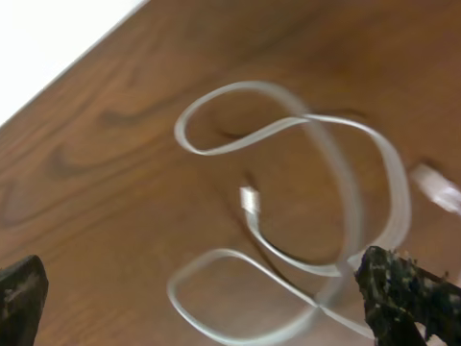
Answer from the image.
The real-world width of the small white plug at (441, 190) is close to 0.7 inches.
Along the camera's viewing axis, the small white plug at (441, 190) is 8.1 inches out.
